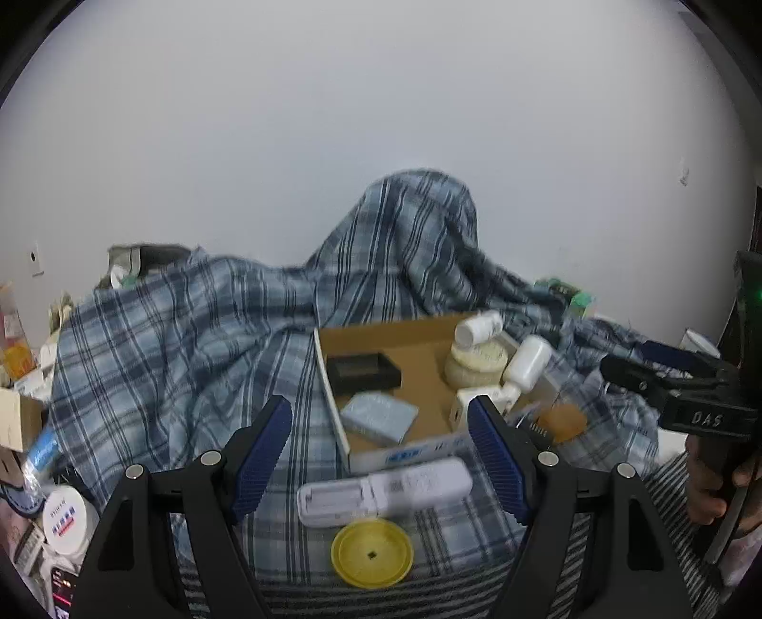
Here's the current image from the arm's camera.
Input: Knock the yellow lid into the white bottle @ [526, 362]: which way does the white bottle @ [526, 362] go on camera, right or left?
a: left
b: right
Output: b
Input: If the arm drove the camera straight at either of the white bottle @ [526, 362] or the yellow lid at the same speed, which would leave more time to stop before impact?
a: the yellow lid
b: the white bottle
Output: b
Input: Turned a quarter turn counterclockwise, would the white bottle @ [526, 362] sit above the yellow lid in the picture?
a: no
b: yes
Output: b
Input: If the white bottle @ [526, 362] and the yellow lid swapped places, would the white bottle @ [526, 362] end up closer to the camera than it is now?
a: no
b: yes
Output: b
